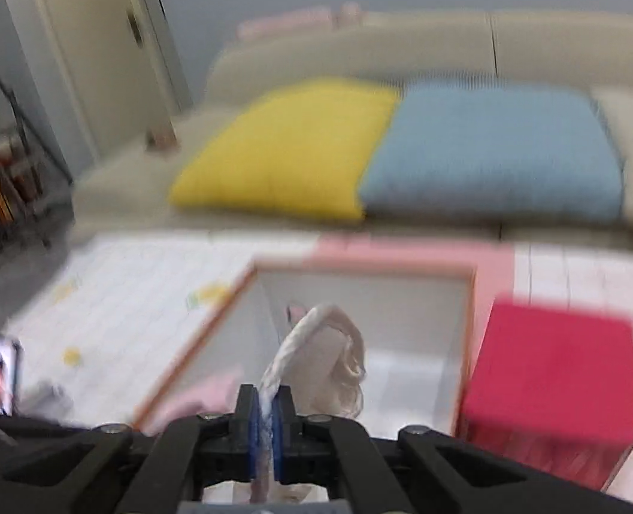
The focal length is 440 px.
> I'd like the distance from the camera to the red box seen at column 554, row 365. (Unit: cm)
26 cm.
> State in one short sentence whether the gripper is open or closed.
The gripper is closed on a white cord.
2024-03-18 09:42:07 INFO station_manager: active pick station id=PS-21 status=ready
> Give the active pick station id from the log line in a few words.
PS-21
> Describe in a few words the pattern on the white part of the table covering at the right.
Thin grid lines
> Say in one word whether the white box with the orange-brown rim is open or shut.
Open
